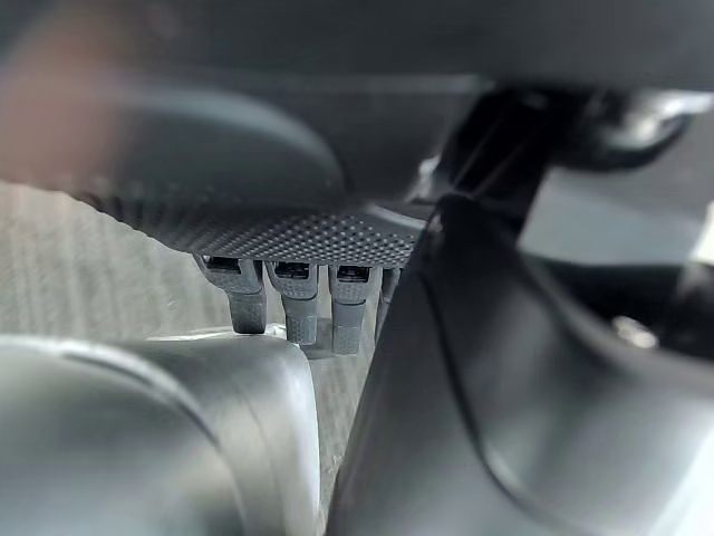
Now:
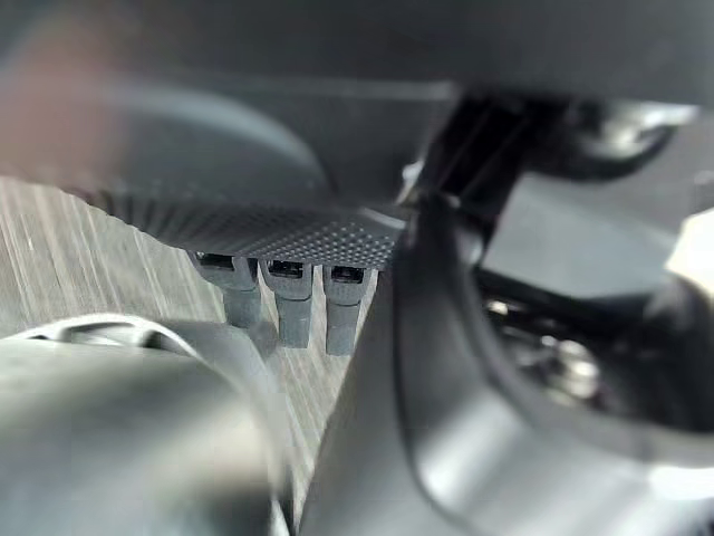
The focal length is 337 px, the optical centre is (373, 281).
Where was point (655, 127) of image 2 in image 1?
moved
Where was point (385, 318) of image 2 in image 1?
on the gripper
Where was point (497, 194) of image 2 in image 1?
on the gripper
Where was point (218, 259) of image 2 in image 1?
on the gripper
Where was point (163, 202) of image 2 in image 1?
on the gripper
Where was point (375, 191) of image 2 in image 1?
on the gripper
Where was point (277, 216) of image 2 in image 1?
on the gripper
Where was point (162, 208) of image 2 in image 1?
on the gripper
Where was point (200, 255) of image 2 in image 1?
on the gripper
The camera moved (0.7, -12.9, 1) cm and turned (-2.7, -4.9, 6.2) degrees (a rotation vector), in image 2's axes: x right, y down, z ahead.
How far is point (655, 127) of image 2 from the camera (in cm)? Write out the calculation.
In image 1: it moved, so can't triangulate
Depth by eye ≈ 4.7 cm
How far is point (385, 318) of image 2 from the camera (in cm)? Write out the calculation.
In image 1: it moves with the camera, so can't triangulate
Depth by eye ≈ 6.3 cm
